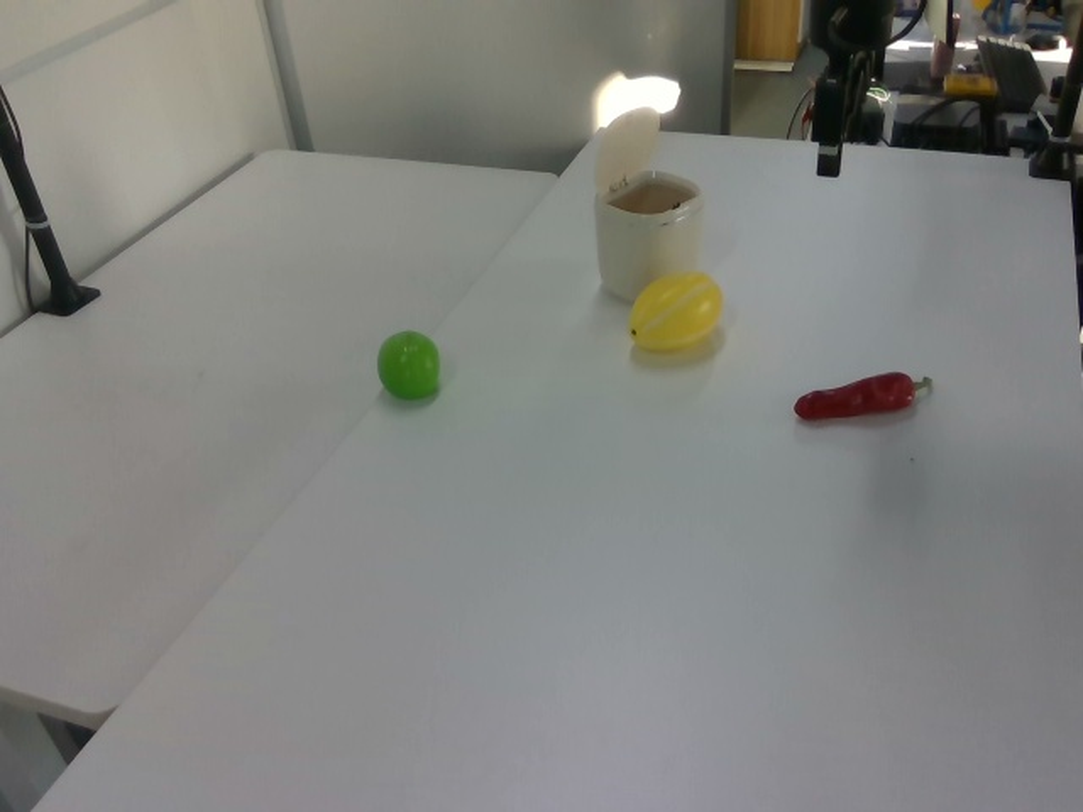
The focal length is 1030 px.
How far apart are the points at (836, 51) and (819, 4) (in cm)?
4.4
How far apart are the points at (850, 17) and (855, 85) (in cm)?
6.8
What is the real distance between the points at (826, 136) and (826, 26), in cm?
9.6
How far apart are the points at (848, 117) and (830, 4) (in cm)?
10.5
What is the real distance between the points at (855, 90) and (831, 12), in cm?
7.8
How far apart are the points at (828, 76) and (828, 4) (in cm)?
6.4
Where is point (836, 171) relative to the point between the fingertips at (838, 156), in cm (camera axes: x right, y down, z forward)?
-1.3, 2.4, -3.8
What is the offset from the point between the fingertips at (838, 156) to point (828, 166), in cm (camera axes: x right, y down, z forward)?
-2.2, 2.0, -4.3
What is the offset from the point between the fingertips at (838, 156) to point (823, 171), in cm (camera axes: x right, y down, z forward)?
-2.6, 2.4, -3.9
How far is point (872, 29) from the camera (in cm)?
92.2
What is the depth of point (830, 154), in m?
0.984
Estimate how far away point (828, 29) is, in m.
0.932
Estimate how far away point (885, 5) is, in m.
0.913
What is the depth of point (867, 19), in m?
0.914
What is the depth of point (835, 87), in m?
0.928
